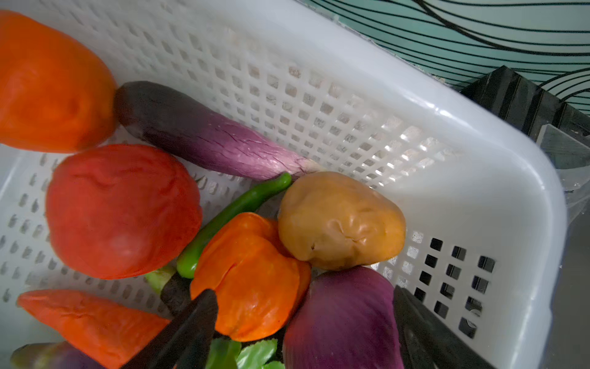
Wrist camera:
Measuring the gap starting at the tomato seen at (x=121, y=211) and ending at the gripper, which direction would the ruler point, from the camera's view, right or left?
right

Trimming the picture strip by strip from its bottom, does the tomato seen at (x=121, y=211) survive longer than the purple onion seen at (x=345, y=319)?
yes

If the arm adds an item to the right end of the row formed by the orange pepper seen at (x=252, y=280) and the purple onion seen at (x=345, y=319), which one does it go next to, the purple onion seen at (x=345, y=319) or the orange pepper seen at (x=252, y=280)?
the purple onion

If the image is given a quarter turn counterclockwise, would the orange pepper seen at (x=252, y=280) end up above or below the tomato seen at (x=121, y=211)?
above

